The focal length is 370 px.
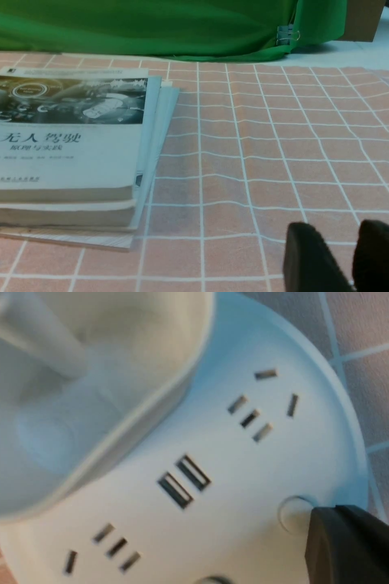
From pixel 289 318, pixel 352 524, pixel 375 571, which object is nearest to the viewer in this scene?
pixel 375 571

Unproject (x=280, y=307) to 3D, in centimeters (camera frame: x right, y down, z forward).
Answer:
(3.3, -5.0, 14.0)

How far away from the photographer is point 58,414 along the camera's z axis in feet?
0.379

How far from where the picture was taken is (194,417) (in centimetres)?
11.3

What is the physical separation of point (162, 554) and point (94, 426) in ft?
0.149

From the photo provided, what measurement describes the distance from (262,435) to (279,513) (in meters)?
0.025

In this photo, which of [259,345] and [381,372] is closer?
[259,345]

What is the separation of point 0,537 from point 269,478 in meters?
0.084

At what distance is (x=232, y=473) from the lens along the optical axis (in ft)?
0.370

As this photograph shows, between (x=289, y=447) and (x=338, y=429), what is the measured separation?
16mm

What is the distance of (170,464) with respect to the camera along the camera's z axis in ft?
0.368

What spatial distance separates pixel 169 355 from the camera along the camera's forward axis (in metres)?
0.116

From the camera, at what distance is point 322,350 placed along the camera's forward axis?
14.2 cm

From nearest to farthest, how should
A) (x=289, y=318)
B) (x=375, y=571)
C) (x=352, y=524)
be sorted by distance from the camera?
(x=375, y=571), (x=352, y=524), (x=289, y=318)

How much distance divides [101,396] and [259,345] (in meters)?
0.052

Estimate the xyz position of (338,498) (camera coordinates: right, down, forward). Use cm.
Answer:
(4.5, 1.9, 11.5)

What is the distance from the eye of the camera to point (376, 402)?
14.4 cm

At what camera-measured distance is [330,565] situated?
8.2 centimetres

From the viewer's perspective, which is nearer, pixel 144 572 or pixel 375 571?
pixel 375 571

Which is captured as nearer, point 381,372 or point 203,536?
point 203,536

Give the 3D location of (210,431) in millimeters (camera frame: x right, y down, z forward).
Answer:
(5, -2, 113)

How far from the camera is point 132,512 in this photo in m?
0.111
